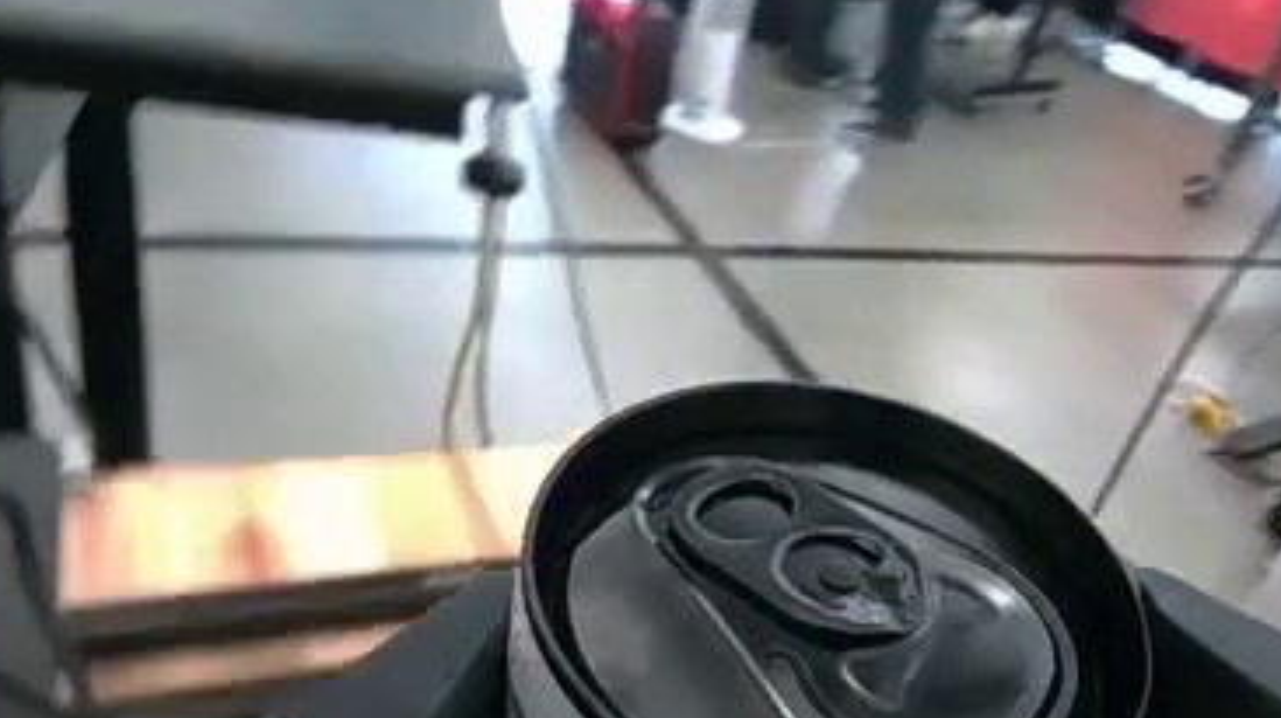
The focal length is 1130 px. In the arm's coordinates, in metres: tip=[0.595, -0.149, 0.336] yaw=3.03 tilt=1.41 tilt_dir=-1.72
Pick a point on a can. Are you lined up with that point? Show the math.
Can: pixel (831, 670)
Spot straight below the gripper: (834, 612)
Offset right in the picture ≈ -0.002 m
Offset up in the picture ≈ -0.014 m
Picture right, in the arm's axes = (cos(yaw), sin(yaw)) = (cos(3.03), sin(3.03)) = (-0.994, 0.111)
Picture up, in the arm's axes = (-sin(yaw), cos(yaw)) = (-0.111, -0.994)
Move = offset right * picture right + offset up * picture up = -0.002 * (-0.994, 0.111) + (-0.014) * (-0.111, -0.994) = (0.004, 0.014) m
Target = tip + move = (0.595, -0.149) + (0.004, 0.014) = (0.599, -0.135) m
Length of the move = sqrt(0.004^2 + 0.014^2) = 0.015 m
Lined up (within 0.02 m)? 0.015 < 0.02, so yes
